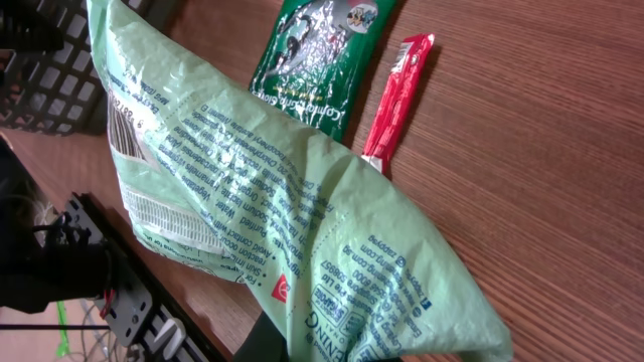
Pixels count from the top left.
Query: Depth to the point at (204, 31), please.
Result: 43.9 centimeters
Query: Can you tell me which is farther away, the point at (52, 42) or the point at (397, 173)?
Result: the point at (52, 42)
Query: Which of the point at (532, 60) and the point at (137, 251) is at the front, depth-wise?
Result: the point at (532, 60)
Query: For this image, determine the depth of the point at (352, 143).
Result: 31.4 centimeters
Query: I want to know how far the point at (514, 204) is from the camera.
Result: 24.7 centimeters
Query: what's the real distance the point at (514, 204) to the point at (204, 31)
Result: 42.1 centimeters
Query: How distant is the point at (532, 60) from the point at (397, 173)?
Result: 13.9 centimeters
